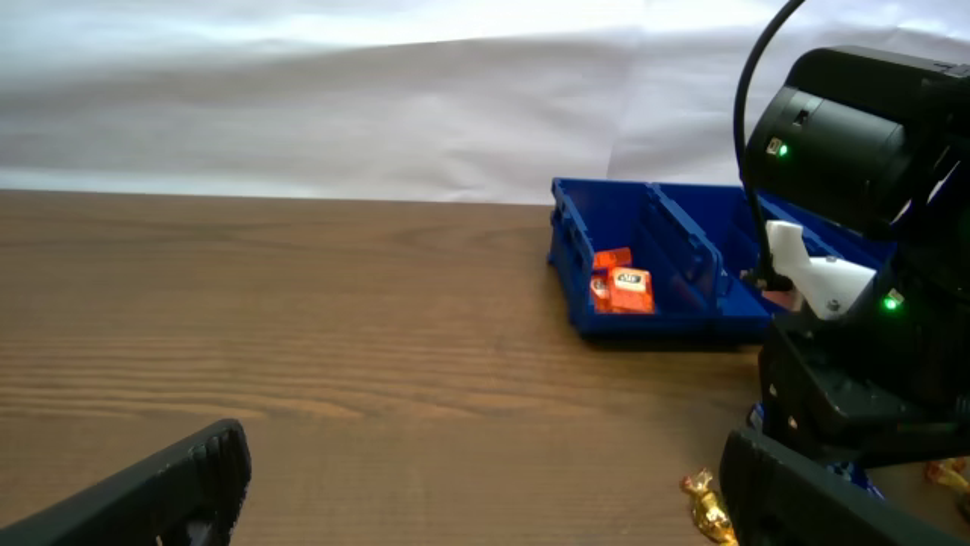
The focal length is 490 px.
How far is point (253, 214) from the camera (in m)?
0.564
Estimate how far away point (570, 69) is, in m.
0.541
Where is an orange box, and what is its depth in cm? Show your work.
Pixel: (631, 285)
Edge pixels: (610, 290), (652, 290)
Size in pixels = 652 - 610 = 42 px
True size ≈ 3.5 cm
Depth = focal length · true size / size in pixels = 490 · 3.5 / 42 = 40.8 cm
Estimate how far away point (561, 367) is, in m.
0.372
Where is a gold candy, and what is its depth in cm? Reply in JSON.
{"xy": [713, 522], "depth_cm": 26.6}
